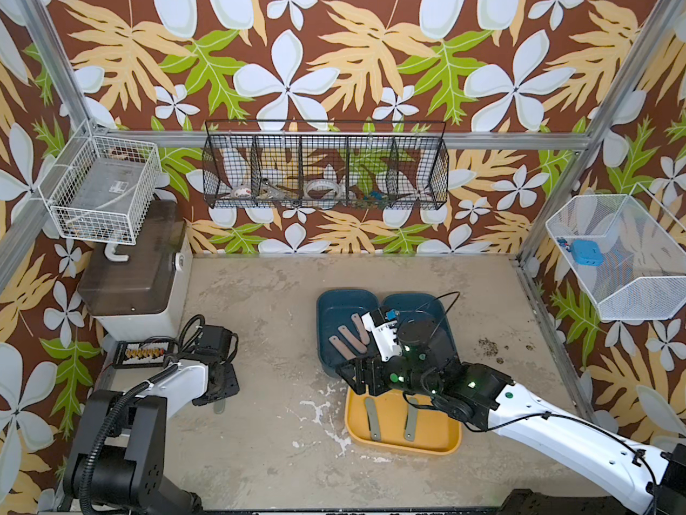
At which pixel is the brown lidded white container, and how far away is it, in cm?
(144, 289), 87.8 cm
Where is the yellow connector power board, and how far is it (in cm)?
(127, 353), 98.7 cm
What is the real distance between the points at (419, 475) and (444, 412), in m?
0.340
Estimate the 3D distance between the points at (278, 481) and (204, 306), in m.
0.514
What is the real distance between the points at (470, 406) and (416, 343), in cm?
11.0
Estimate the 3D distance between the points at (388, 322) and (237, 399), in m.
0.448
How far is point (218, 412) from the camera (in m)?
0.911
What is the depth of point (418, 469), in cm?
83.9
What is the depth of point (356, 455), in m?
0.857
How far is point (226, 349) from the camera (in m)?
0.797
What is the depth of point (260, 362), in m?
1.001
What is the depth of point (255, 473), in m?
0.834
